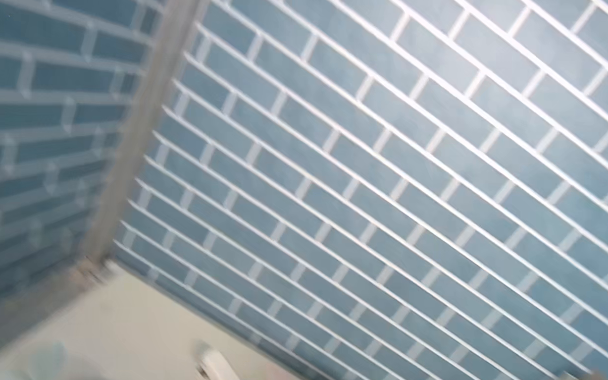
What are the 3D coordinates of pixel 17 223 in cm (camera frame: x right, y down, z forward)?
(-35.4, 4.2, 43.8)

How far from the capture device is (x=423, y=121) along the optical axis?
0.482m

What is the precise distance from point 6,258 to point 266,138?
1.198 ft

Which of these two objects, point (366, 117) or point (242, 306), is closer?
point (366, 117)

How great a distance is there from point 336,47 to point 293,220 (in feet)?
0.820

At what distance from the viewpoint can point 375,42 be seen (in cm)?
47.4

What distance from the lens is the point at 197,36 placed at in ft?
1.697

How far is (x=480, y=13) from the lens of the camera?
444 millimetres

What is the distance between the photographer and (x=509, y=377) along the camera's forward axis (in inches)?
21.05

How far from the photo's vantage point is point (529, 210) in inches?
18.83

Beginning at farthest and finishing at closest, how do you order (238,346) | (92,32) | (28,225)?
1. (238,346)
2. (28,225)
3. (92,32)

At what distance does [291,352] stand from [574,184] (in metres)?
0.529

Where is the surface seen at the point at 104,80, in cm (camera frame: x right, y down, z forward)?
(-25.2, -12.7, 46.3)

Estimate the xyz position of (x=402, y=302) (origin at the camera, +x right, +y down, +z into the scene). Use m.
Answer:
(0.171, 0.183, 0.544)

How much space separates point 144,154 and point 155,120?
2.30 inches

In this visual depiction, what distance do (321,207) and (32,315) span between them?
40.6cm

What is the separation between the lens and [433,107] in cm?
47.6

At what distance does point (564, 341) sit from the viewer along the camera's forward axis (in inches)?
19.92

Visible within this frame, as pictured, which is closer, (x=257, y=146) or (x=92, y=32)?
(x=92, y=32)

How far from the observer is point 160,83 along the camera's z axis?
1.712 ft

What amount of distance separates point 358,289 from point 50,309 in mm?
442

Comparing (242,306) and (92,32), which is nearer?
(92,32)

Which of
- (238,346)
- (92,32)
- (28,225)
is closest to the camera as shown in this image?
(92,32)
